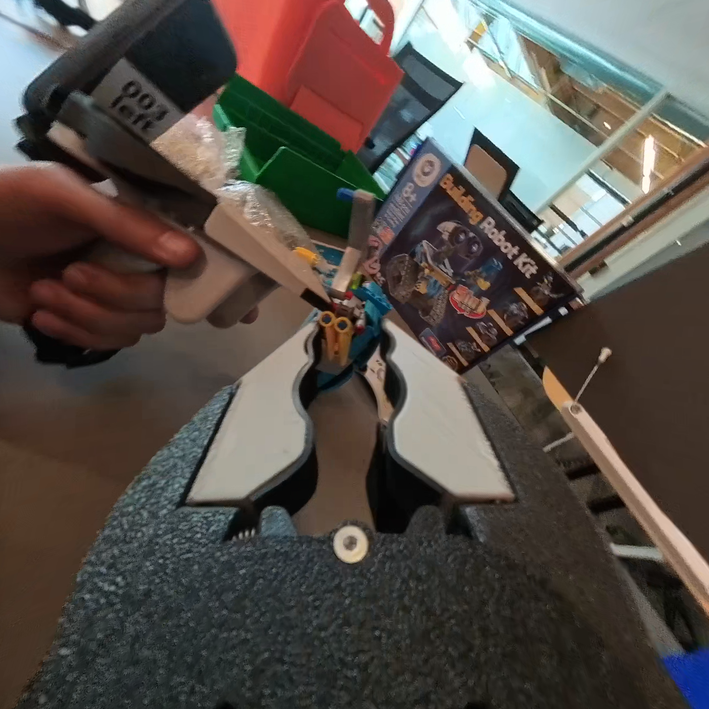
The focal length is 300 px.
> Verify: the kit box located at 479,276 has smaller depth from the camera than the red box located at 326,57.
Yes.
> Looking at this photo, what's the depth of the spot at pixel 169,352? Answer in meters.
About 0.242 m.
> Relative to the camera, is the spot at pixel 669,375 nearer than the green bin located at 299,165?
Yes.
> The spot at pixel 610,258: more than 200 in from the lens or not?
No.
